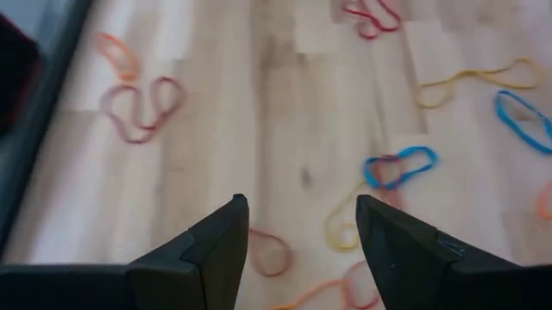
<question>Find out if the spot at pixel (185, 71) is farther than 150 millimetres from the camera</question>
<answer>yes</answer>
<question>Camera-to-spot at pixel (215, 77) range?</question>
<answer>321 millimetres</answer>
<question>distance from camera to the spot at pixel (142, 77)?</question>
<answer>326 millimetres</answer>
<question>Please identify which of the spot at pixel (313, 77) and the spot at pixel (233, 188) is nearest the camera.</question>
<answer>the spot at pixel (233, 188)</answer>
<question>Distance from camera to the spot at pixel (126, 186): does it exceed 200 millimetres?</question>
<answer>yes</answer>
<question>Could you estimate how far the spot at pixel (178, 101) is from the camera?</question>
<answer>311 millimetres</answer>
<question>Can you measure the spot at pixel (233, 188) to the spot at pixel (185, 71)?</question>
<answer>157 millimetres</answer>
